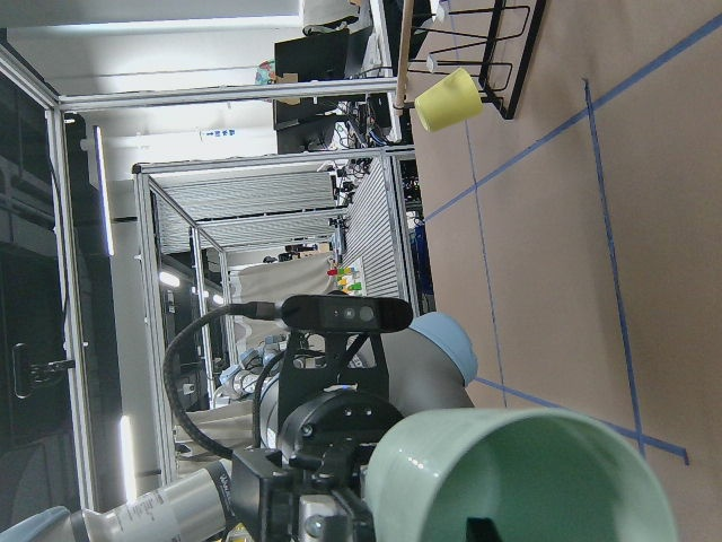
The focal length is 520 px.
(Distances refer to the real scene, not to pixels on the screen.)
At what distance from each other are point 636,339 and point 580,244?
5.86 inches

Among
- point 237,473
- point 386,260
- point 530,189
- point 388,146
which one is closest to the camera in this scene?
point 237,473

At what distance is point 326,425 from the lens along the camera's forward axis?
29.5 centimetres

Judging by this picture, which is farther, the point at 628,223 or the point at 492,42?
the point at 492,42

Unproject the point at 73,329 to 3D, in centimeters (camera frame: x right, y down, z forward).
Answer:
(-72.9, 15.1, 131.8)

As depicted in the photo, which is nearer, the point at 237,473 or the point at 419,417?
the point at 419,417

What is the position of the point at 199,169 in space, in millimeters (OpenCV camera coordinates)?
(-621, -378, 1985)

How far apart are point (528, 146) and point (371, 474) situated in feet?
2.29

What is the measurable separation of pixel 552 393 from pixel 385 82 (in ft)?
3.03

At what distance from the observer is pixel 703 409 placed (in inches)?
20.44

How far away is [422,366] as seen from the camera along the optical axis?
43.6cm

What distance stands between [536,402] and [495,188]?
1.259 feet

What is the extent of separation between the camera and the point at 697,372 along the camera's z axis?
52.0cm

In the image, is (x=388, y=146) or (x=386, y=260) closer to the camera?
(x=388, y=146)

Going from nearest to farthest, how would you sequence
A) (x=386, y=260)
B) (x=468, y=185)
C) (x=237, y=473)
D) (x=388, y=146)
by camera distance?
1. (x=237, y=473)
2. (x=468, y=185)
3. (x=388, y=146)
4. (x=386, y=260)

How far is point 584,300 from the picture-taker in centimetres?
70.8

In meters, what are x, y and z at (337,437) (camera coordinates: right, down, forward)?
(-0.014, 0.095, 0.295)

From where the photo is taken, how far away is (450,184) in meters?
1.19

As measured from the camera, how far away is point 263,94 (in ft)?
4.52

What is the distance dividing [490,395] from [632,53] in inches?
29.12

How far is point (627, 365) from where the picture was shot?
63.2 cm

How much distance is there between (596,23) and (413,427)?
0.59 metres

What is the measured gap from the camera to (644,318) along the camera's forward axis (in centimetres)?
59.2
